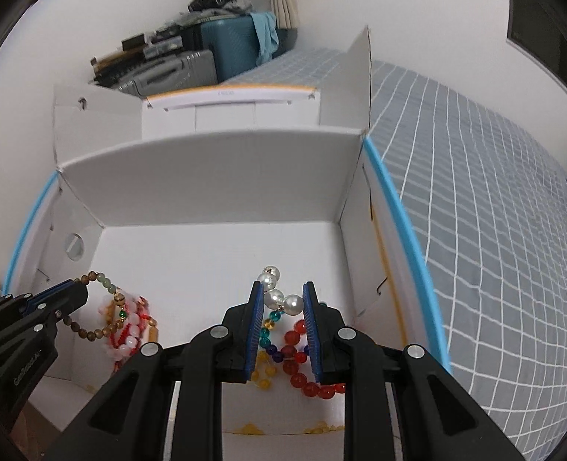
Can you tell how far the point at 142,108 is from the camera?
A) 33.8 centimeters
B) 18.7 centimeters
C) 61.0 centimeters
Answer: A
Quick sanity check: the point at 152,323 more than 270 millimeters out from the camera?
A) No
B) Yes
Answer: A
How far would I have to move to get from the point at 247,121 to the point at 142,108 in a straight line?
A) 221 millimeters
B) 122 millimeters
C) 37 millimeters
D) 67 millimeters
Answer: A
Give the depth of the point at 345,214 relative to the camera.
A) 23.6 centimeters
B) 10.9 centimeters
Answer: A
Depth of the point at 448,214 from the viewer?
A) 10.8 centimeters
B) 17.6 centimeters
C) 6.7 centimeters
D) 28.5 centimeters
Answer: D
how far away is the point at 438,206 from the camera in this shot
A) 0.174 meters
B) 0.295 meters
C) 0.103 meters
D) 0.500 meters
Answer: B
